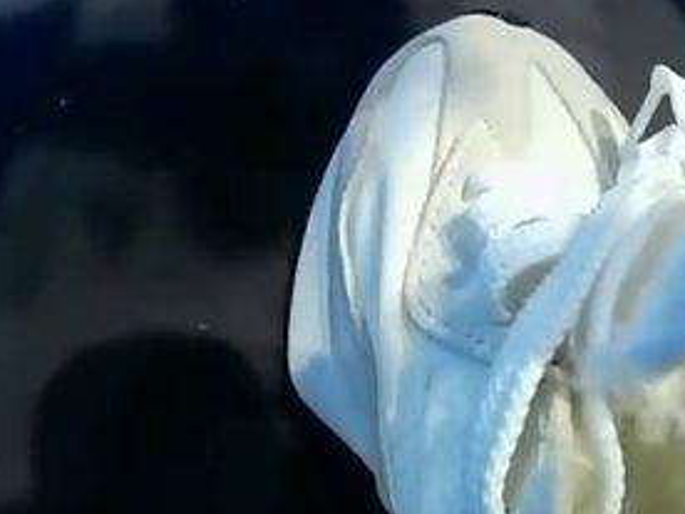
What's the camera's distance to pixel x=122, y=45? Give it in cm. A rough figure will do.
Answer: roughly 17 cm
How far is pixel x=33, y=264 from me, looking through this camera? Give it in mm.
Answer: roughly 140 mm
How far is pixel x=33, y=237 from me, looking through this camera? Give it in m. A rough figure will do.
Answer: roughly 0.14 m
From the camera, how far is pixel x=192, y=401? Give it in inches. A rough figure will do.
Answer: roughly 5 in
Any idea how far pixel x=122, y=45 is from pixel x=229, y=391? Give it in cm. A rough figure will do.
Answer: roughly 13 cm
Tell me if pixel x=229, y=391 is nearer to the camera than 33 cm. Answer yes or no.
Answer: yes
